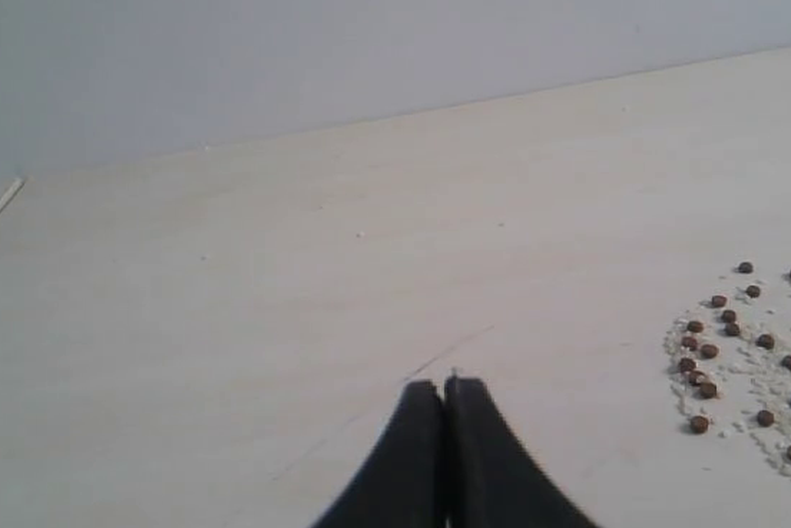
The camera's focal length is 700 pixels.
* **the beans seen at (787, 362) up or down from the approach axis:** down
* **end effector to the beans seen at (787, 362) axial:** 8.4 inches
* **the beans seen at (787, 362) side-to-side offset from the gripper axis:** 6.9 inches to the right
